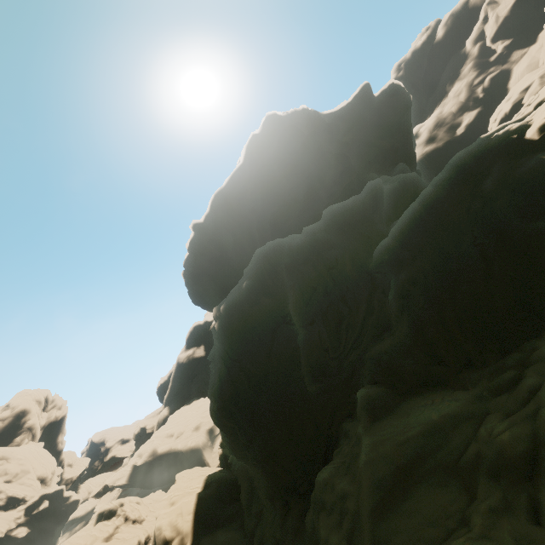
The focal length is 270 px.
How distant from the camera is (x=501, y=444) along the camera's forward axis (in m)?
9.50

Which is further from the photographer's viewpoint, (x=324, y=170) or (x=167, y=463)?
(x=167, y=463)

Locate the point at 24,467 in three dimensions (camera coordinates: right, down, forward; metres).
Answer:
(-60.81, 47.87, 66.75)

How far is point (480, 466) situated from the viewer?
9617 mm

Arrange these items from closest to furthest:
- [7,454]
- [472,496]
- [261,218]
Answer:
[472,496] → [261,218] → [7,454]

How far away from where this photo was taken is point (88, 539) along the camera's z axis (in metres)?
37.2

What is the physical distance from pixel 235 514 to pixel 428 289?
29.2 meters

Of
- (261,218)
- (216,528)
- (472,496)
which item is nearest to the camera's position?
(472,496)

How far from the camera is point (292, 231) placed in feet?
120

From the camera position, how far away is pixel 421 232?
16125 millimetres

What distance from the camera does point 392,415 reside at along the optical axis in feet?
46.8

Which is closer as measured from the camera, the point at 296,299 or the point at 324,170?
the point at 296,299

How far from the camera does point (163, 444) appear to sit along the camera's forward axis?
74.2m

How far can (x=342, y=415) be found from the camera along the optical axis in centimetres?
2170

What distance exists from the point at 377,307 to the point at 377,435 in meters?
8.77

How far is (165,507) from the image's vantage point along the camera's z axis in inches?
1174

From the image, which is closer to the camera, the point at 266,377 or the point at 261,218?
the point at 266,377

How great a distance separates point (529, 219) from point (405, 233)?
543cm

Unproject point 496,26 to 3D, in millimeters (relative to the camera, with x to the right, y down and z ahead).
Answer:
(50255, -55023, 61031)

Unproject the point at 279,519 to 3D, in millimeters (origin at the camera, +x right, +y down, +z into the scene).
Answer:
(538, 18334, 20266)

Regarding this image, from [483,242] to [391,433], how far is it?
1075 cm

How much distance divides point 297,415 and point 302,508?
20.6 ft

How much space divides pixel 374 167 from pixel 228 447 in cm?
4022
